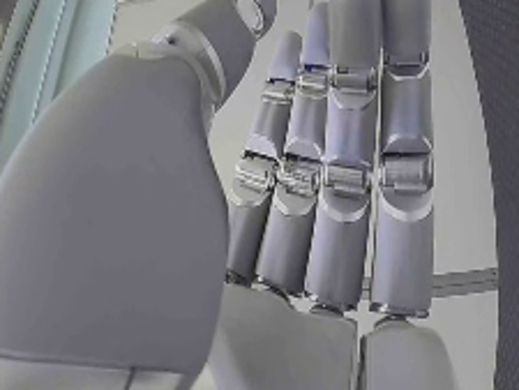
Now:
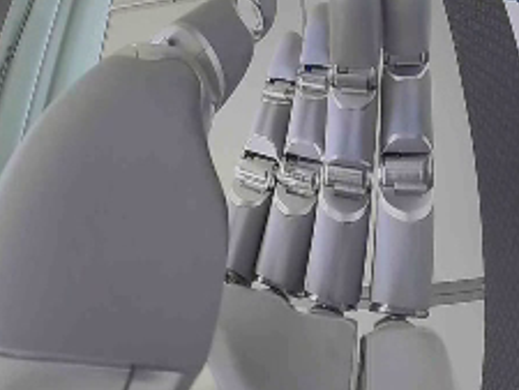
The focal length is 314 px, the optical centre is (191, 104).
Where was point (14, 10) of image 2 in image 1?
[21, 6]
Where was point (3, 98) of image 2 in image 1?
[11, 93]
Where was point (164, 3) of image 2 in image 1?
out of view
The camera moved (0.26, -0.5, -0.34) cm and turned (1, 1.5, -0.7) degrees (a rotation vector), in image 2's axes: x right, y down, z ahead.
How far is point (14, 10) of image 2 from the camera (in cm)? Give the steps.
Match in image 1: (21, 6)
Lens distortion: too large to triangulate
Depth ≈ 177.3 cm
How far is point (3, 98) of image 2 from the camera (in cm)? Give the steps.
Match in image 1: (11, 93)
Lens distortion: too large to triangulate
Depth ≈ 165.2 cm
